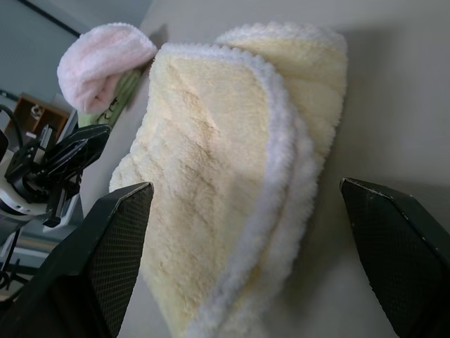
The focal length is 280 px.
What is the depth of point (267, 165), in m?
0.087
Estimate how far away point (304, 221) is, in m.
0.088
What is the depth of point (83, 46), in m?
0.407
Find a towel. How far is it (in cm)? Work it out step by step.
Pixel: (111, 49)
Endpoints: (67, 101), (133, 27)
Apparent span = sqrt((133 - 67)^2 + (101 - 27)^2) = 99 px
Physical span ≈ 14.6 cm
Distance from the camera = focal length * physical span / apparent span = 280 * 14.6 / 99 = 41.3 cm
